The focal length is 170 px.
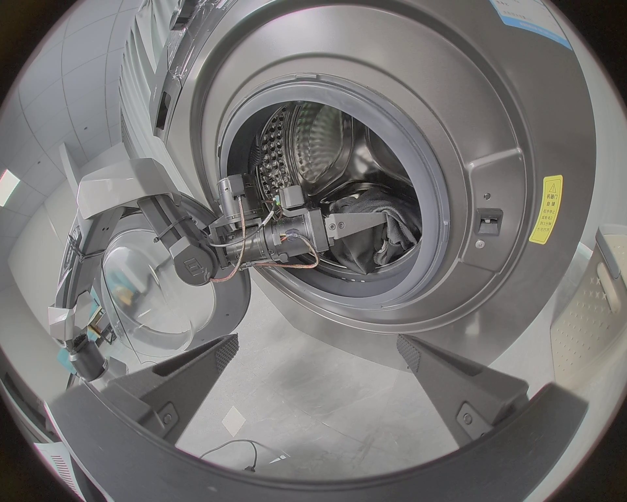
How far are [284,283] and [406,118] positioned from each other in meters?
0.363

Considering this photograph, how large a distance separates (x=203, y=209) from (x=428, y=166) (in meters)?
0.351

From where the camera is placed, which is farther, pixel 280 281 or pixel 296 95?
pixel 280 281

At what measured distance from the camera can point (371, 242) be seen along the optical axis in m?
0.275

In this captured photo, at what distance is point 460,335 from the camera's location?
0.584 feet

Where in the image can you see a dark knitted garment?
(385,235)

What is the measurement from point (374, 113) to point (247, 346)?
33.46 inches

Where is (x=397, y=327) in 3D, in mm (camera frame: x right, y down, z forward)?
(141, 129, 254)

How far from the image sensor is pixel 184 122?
19.1cm

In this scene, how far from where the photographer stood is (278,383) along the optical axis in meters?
0.488

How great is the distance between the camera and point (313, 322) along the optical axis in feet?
1.508

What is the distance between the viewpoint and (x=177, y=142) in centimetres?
24.2

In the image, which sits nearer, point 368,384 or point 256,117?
point 256,117

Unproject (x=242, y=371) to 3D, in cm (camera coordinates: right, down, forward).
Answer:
(-28.7, 48.5, 57.0)

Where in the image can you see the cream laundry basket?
[588, 308]

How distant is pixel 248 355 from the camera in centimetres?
63.0

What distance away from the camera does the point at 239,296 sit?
1.198ft

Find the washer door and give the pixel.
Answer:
(151, 293)

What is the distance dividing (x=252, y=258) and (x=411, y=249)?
0.230 m

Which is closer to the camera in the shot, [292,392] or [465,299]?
[465,299]
